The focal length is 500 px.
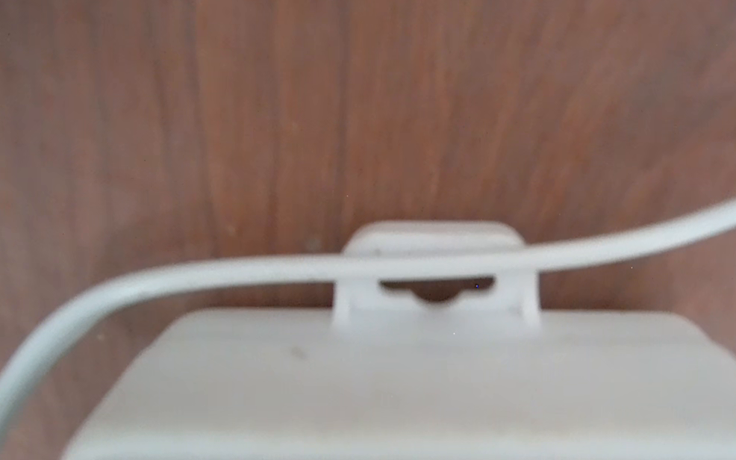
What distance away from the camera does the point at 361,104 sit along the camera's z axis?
0.064 meters

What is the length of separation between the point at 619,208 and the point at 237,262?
0.169 ft

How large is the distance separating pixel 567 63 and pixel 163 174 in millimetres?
53

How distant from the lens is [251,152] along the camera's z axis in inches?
2.67

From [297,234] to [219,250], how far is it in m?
0.011

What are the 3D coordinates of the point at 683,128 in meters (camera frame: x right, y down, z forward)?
(0.041, -0.012, 0.060)

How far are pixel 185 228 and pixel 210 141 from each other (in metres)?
0.012

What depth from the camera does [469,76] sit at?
0.200 feet

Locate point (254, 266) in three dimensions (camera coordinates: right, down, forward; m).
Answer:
(-0.014, 0.005, 0.068)

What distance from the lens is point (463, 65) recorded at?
60 millimetres

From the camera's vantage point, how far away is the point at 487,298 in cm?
6.6

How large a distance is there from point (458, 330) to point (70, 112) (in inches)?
2.14

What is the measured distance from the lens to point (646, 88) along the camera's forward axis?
0.059 metres

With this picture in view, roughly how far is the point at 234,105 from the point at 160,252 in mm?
23

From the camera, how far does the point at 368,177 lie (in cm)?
6.7

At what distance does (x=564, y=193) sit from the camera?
65 mm

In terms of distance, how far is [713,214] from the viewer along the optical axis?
60mm

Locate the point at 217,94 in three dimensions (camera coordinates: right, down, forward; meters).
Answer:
(-0.018, -0.015, 0.066)
